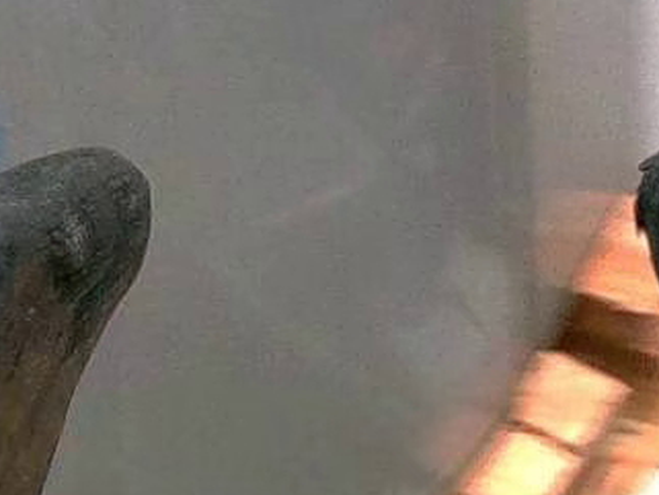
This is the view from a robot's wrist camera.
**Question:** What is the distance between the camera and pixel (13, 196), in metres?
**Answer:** 0.080 metres.

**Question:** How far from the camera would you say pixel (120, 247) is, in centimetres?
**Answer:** 9.5 centimetres.

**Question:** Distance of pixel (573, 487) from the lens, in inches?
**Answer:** 30.3 inches.

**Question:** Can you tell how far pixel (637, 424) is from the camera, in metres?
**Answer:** 0.808 metres.

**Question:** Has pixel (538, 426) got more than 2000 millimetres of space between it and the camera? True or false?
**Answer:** False.

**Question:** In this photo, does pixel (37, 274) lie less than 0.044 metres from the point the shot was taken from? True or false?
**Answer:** False.

